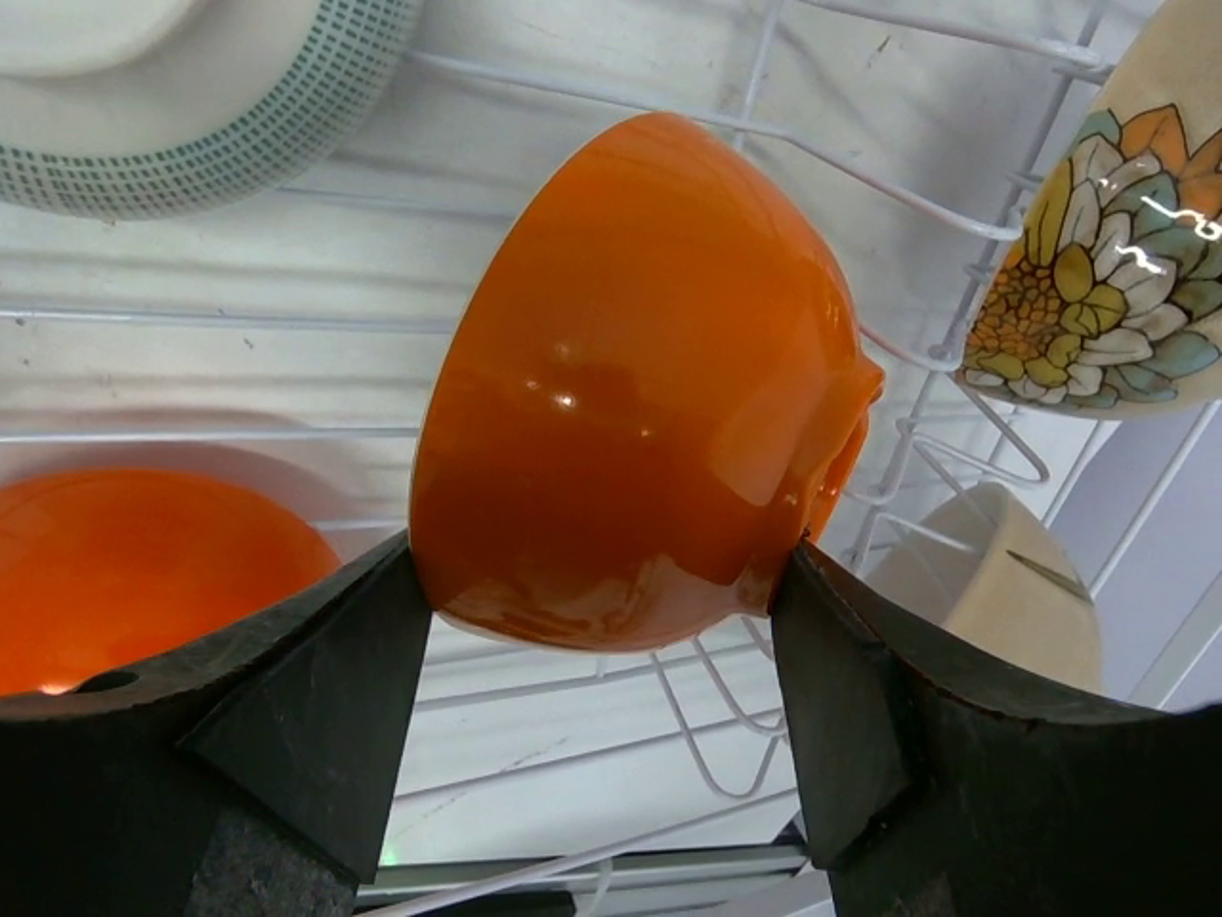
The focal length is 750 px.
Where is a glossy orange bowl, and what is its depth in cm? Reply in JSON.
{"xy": [655, 390], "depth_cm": 11.3}
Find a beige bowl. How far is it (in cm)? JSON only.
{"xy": [1012, 593], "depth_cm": 21.2}
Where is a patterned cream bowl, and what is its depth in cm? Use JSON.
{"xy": [1100, 314], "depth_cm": 17.0}
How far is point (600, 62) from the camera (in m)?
0.190
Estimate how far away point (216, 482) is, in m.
0.184
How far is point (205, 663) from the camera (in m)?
0.082
